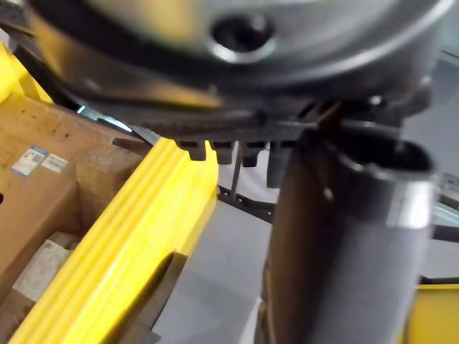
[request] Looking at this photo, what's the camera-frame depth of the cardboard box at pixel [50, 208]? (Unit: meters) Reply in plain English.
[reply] The cardboard box at pixel [50, 208] sits 0.405 m from the camera.
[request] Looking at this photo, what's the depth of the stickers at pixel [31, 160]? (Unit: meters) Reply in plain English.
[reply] The stickers at pixel [31, 160] sits 0.432 m from the camera.
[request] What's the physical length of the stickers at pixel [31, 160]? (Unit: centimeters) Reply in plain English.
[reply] In the real world, the longest dimension of the stickers at pixel [31, 160] is about 6.1 cm.
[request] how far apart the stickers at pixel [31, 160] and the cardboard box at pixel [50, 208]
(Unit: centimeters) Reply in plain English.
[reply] Straight-line distance, the stickers at pixel [31, 160] to the cardboard box at pixel [50, 208]: 11.7 cm.
